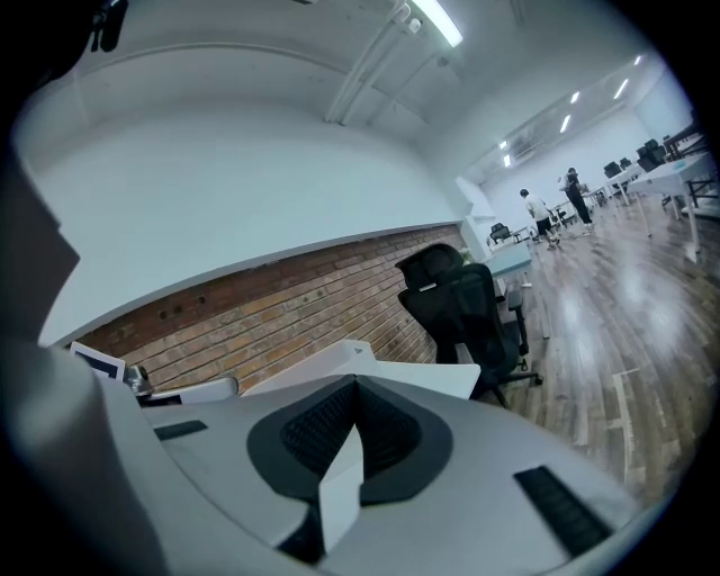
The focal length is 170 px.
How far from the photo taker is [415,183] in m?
1.67

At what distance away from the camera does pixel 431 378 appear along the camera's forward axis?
1.600 feet

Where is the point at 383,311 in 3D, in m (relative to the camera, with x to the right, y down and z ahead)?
(0.155, 0.157, 1.058)

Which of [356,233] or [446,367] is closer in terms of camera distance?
[446,367]

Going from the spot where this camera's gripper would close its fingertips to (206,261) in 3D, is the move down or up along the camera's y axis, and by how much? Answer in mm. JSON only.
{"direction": "up", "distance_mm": 148}

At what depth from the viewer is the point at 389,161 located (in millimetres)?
1547

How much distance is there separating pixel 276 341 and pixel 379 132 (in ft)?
8.43

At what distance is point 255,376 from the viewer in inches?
23.83

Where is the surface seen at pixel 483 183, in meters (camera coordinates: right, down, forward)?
(3.234, -2.661, 3.435)

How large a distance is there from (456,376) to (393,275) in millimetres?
846

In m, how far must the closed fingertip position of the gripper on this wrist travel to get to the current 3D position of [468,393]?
0.45

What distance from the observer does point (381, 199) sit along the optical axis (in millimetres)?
1213

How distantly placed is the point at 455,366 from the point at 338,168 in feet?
4.38

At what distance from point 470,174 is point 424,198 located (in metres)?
3.15

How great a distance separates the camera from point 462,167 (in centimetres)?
190.6

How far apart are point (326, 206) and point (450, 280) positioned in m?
0.76

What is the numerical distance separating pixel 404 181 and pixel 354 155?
0.58m

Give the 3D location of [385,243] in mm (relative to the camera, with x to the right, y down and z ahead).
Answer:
(205, -327, 1268)

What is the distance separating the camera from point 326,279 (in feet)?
3.03

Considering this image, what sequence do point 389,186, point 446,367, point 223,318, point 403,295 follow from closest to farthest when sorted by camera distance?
point 446,367 → point 223,318 → point 403,295 → point 389,186

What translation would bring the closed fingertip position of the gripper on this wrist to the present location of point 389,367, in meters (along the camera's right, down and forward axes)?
(0.140, 0.292, 0.571)

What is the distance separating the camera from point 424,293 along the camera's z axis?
2.663 ft

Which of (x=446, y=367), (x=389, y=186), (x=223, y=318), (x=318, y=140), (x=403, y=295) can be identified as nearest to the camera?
(x=446, y=367)

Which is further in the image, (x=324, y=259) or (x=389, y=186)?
(x=389, y=186)

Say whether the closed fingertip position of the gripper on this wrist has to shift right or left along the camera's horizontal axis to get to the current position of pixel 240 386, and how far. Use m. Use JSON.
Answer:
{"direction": "left", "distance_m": 0.480}

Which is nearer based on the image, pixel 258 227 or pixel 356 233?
pixel 258 227

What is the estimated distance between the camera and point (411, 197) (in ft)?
4.88
